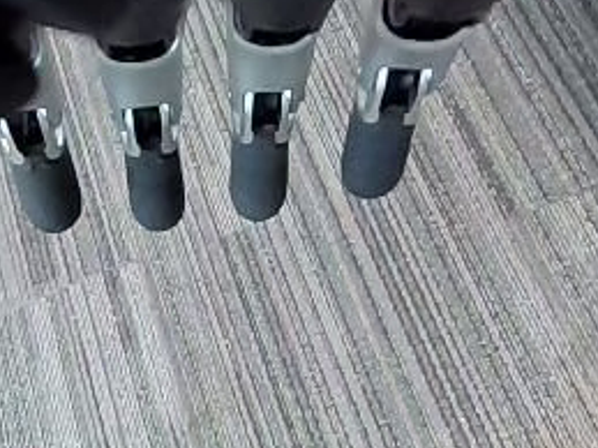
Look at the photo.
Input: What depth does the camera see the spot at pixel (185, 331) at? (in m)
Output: It's about 0.642m away.
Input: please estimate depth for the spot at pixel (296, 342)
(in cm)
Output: Maybe 63.5cm.
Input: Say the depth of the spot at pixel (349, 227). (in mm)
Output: Its depth is about 664mm.
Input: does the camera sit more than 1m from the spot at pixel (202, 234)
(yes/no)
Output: No
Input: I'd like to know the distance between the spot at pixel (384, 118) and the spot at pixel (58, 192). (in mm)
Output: I'd say 74mm.
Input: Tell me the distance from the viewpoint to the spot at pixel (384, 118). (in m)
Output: 0.165m.
